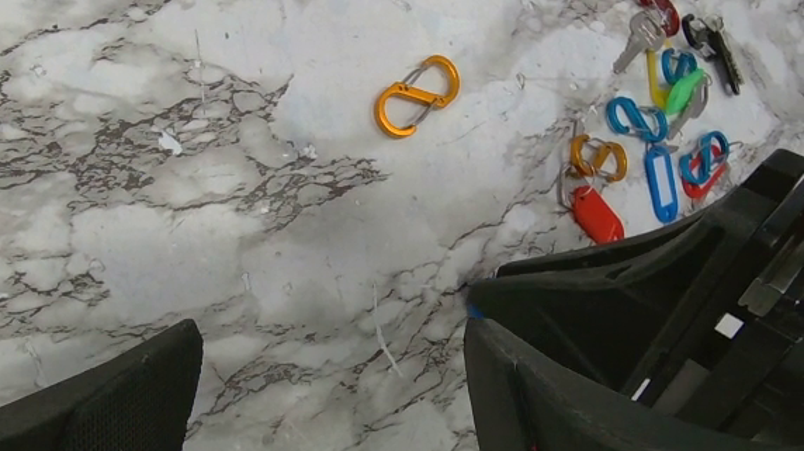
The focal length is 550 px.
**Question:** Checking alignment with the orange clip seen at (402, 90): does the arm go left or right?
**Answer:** Right

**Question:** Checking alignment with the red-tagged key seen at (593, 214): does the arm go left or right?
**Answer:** Right

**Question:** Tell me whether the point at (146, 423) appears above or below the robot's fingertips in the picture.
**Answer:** Below

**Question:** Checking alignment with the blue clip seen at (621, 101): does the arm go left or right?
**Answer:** Right

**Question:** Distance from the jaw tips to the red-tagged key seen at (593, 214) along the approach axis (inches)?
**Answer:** 5.2 in

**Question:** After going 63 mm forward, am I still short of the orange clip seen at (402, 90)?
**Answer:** Yes

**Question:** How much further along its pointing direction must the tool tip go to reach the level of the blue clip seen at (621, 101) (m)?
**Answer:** 0.196 m

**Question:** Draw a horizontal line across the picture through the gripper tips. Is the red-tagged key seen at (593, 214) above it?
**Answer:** Yes

